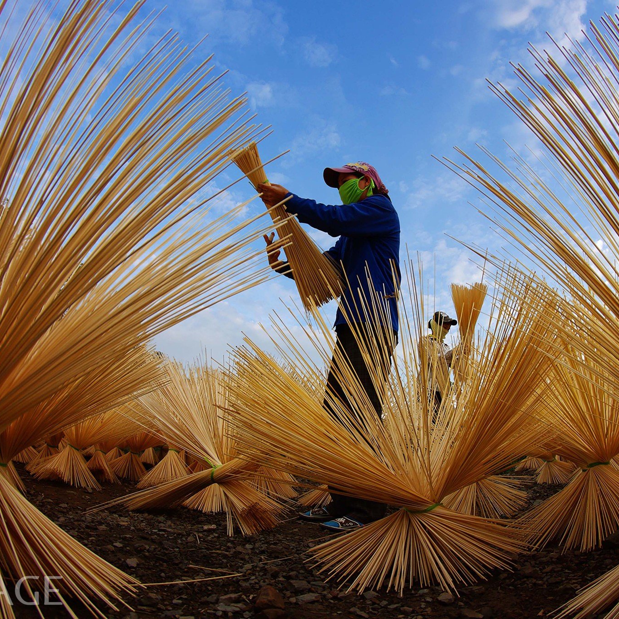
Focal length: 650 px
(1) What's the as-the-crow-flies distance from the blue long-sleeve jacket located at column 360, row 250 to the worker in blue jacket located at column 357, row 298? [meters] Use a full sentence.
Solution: A straight line from the blue long-sleeve jacket located at column 360, row 250 to the worker in blue jacket located at column 357, row 298 would be 0.21 metres long.
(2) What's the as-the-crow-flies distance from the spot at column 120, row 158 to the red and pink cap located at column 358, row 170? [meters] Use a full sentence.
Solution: A straight line from the spot at column 120, row 158 to the red and pink cap located at column 358, row 170 would be 1.68 metres long.
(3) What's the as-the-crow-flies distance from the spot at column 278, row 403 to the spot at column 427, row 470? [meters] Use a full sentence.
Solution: A straight line from the spot at column 278, row 403 to the spot at column 427, row 470 would be 0.52 metres long.
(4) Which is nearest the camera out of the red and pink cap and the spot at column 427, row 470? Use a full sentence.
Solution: Between the red and pink cap and the spot at column 427, row 470, the one more in the foreground is the spot at column 427, row 470.
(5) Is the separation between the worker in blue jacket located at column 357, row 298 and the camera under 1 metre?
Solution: no
